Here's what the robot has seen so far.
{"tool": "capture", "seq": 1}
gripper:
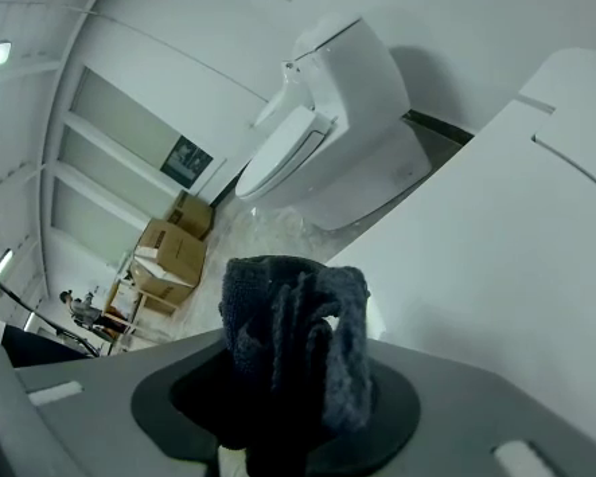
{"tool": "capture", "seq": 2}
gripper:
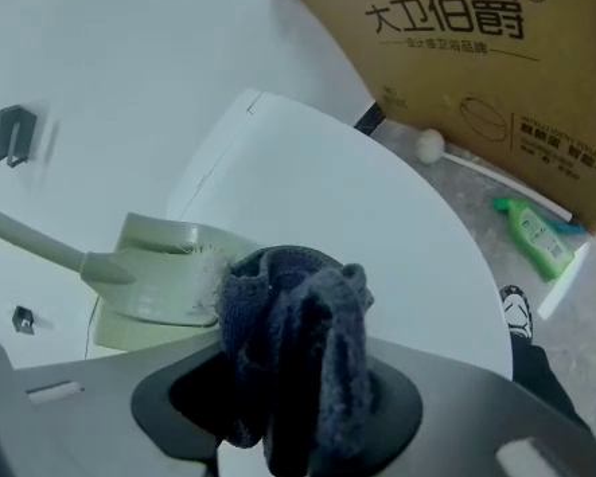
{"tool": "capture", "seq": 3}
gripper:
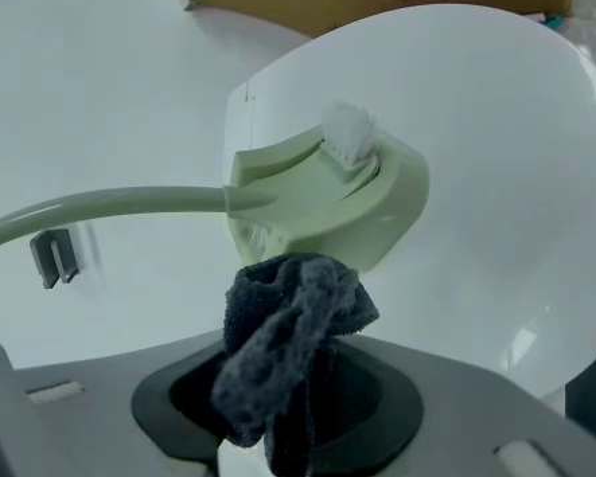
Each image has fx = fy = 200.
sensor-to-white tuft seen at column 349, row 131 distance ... 0.109 m.
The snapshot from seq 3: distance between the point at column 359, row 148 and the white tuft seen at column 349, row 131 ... 0.012 m.
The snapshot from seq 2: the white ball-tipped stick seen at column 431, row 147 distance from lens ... 0.526 m.
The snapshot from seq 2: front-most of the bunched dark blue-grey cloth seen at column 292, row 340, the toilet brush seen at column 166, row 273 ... The bunched dark blue-grey cloth.
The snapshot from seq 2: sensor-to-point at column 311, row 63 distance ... 0.522 m.
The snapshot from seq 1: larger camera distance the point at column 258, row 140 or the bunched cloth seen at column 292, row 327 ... The point at column 258, row 140.
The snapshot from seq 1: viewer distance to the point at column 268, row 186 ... 0.653 m.
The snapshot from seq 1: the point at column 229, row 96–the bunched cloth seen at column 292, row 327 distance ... 2.540 m.
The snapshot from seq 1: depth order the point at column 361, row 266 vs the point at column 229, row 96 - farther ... The point at column 229, row 96.
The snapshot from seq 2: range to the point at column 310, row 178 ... 0.172 m.
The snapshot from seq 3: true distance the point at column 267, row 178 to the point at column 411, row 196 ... 0.101 m.
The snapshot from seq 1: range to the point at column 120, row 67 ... 1.329 m.
